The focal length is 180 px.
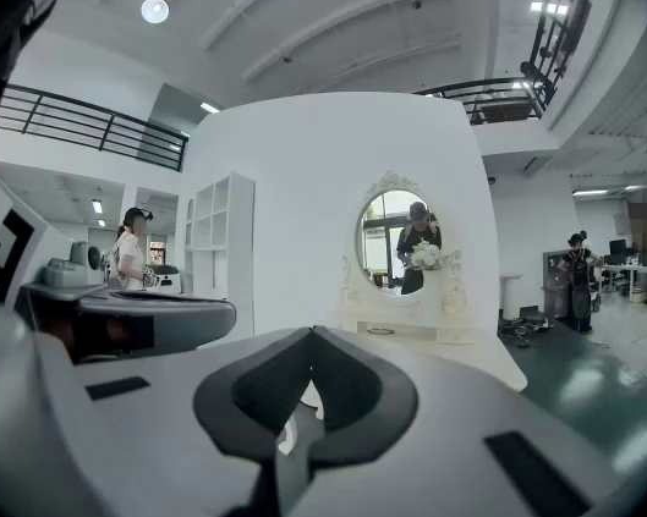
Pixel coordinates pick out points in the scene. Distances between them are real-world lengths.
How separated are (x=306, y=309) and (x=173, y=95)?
5.676 metres

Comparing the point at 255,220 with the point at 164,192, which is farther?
the point at 164,192

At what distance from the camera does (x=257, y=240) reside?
4.684 ft

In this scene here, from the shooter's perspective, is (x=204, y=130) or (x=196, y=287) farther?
(x=204, y=130)

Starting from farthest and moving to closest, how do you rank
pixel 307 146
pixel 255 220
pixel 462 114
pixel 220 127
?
pixel 220 127
pixel 255 220
pixel 307 146
pixel 462 114

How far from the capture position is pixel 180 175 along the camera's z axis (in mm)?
2606

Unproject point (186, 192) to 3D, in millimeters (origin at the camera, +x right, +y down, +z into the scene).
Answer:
(-2179, -1012, 2384)

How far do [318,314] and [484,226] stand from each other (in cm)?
100.4

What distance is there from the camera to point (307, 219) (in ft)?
3.844

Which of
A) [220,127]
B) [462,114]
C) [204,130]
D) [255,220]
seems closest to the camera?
[462,114]

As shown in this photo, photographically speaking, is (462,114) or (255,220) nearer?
(462,114)

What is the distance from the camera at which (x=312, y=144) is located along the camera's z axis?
1151 millimetres

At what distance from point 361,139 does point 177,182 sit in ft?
10.923

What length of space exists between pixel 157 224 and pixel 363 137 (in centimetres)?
548.3

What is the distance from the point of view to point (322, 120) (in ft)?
3.634

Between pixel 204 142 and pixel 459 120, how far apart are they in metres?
3.127

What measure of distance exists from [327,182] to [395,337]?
3.120 ft

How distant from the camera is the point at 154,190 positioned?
2257 mm

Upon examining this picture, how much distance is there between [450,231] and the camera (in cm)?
75.6

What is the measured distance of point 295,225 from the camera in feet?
4.009

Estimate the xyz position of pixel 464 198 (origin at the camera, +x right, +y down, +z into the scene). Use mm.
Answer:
(662, -265, 718)

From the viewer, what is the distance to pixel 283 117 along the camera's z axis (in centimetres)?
131.3

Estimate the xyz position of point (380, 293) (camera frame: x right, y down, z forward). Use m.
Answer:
(0.296, 0.185, 0.932)
